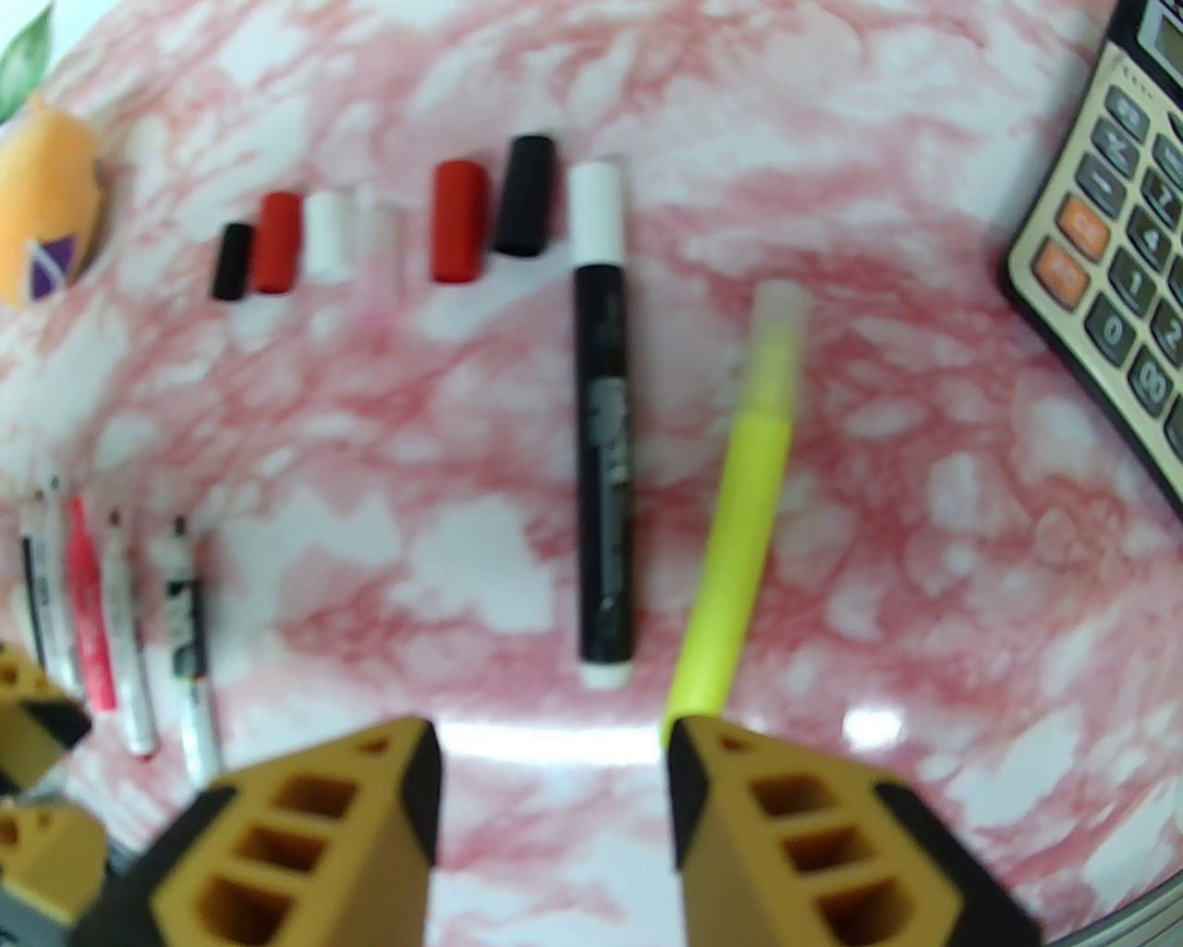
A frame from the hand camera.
Prompt: Exchanging the white cap at (596, 214) with the translucent cap at (775, 324), does the translucent cap at (775, 324) travel toward the image's left or right side?
Response: Left.

Prompt: If the translucent cap at (775, 324) got shoved toward the white cap at (596, 214), would it move to the right from the camera's view?
Response: No.

